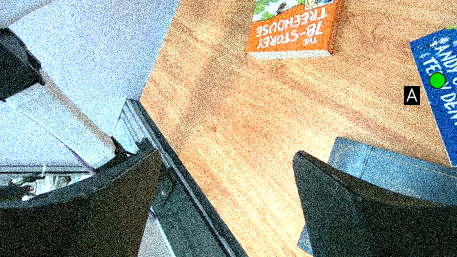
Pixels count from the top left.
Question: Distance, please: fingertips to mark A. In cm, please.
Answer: 22 cm

